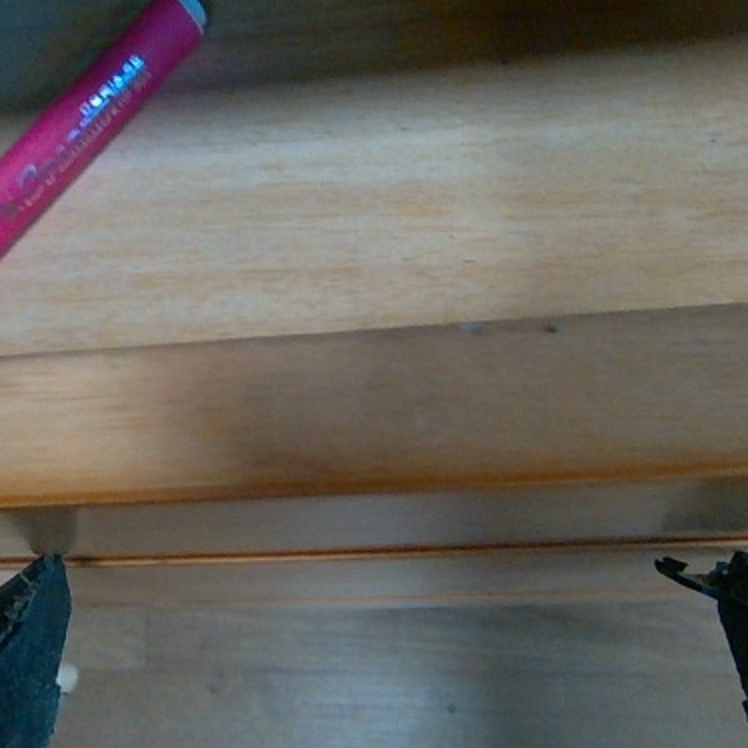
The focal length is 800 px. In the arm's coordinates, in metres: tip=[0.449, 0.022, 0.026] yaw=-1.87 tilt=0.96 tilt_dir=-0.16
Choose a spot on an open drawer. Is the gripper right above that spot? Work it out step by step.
Open drawer: at (273, 425)
Where the gripper would land: (375, 570)
Error right in the picture ≈ -0.006 m
Error up in the picture ≈ 0.006 m
Picture right, in the arm's axes = (cos(yaw), sin(yaw)) = (cos(-1.87), sin(-1.87)) = (-0.295, -0.956)
Picture up, in the arm's axes = (-sin(yaw), cos(yaw)) = (0.956, -0.295)
Move = error right * picture right + error up * picture up = -0.006 * (-0.295, -0.956) + 0.006 * (0.956, -0.295) = (0.008, 0.004) m
New position = tip + move = (0.449, 0.022) + (0.008, 0.004) = (0.457, 0.026) m
Distance to move = sqrt(0.008^2 + 0.004^2) = 0.009 m
Lined up (within 0.02 m)? 0.009 < 0.02, so yes
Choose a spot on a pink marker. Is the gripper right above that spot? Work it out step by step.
Pink marker: at (25, 181)
Where the gripper would land: (375, 570)
Error right in the picture ≈ -0.090 m
Error up in the picture ≈ 0.106 m
Picture right, in the arm's axes = (cos(yaw), sin(yaw)) = (cos(-1.87), sin(-1.87)) = (-0.295, -0.956)
Picture up, in the arm's axes = (-sin(yaw), cos(yaw)) = (0.956, -0.295)
Move = error right * picture right + error up * picture up = -0.090 * (-0.295, -0.956) + 0.106 * (0.956, -0.295) = (0.128, 0.055) m
New position = tip + move = (0.449, 0.022) + (0.128, 0.055) = (0.577, 0.077) m
Distance to move = sqrt(0.128^2 + 0.055^2) = 0.139 m
Lined up (within 0.02 m)? 0.139 >= 0.02, so no
